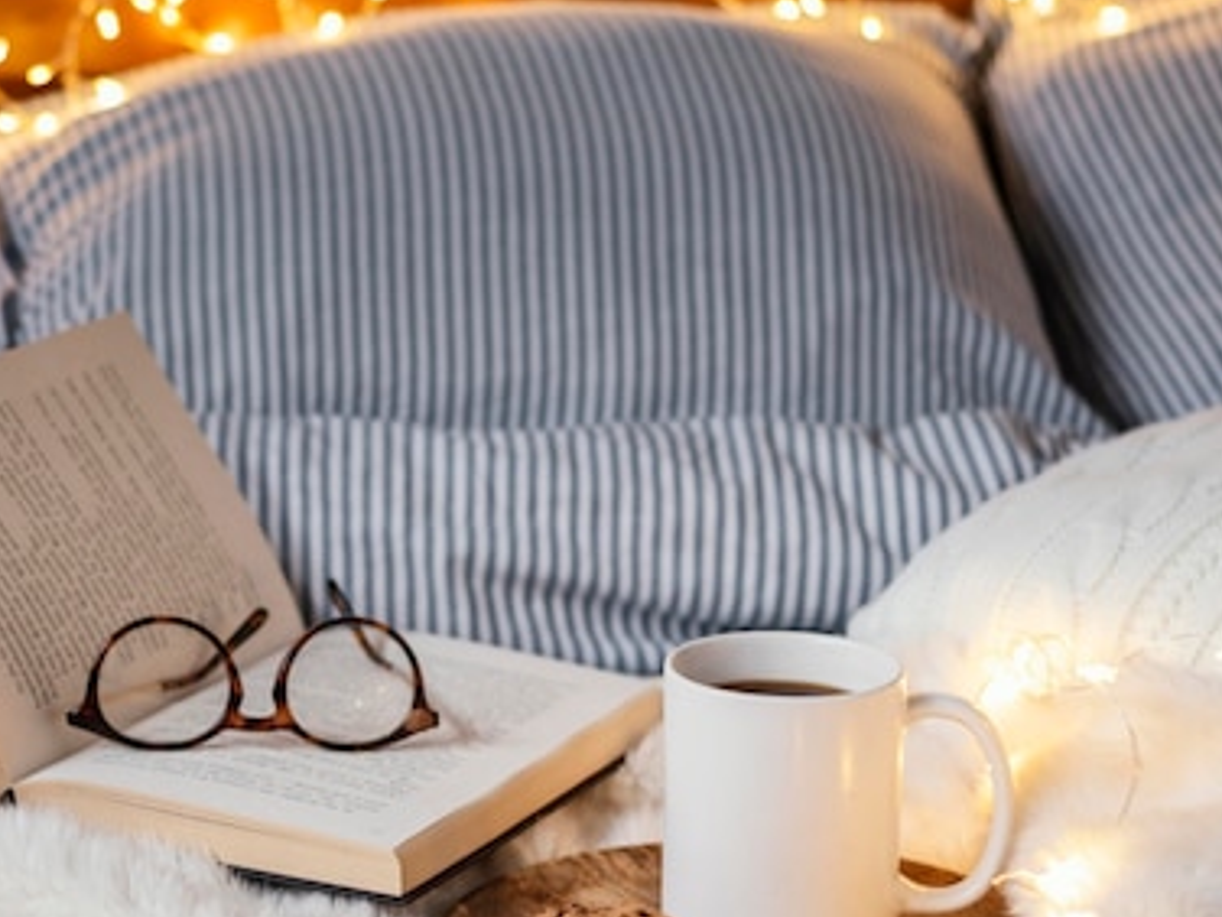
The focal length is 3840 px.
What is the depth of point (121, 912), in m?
1.169
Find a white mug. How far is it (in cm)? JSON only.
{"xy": [801, 798], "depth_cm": 115.1}
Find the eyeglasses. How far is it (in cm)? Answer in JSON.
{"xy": [303, 694], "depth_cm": 135.7}
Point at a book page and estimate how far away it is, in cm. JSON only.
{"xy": [56, 518], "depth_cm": 134.8}
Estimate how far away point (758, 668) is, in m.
1.206
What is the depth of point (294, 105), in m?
1.705
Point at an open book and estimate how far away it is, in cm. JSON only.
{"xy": [108, 544], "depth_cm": 136.9}
